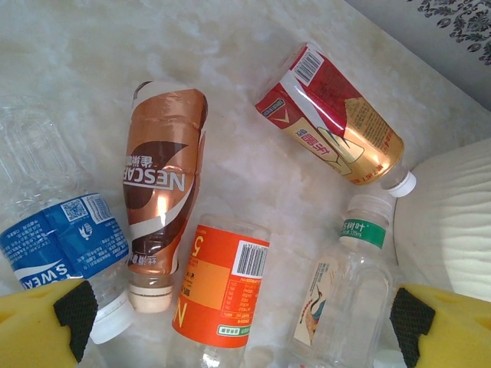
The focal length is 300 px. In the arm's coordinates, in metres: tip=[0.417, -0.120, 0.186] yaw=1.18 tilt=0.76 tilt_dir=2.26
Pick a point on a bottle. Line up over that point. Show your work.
Bottle: at (217, 299)
Spot straight below the gripper: (163, 267)
Offset right in the image ≈ 0.032 m
Offset up in the image ≈ -0.020 m
Image right, in the arm's axes = (cos(yaw), sin(yaw)) = (cos(1.18), sin(1.18)) = (0.381, 0.925)
Image up, in the arm's axes = (-sin(yaw), cos(yaw)) = (-0.925, 0.381)
Move = offset right × image right + offset up × image up = 0.032 × (0.381, 0.925) + (-0.020) × (-0.925, 0.381) = (0.031, 0.022) m
New position = tip + move = (0.417, -0.120) + (0.031, 0.022) = (0.448, -0.098) m
Length of the move = √(0.031² + 0.022²) = 0.038 m
Lined up before moving (within 0.02 m)? 0.038 ≥ 0.02, so no
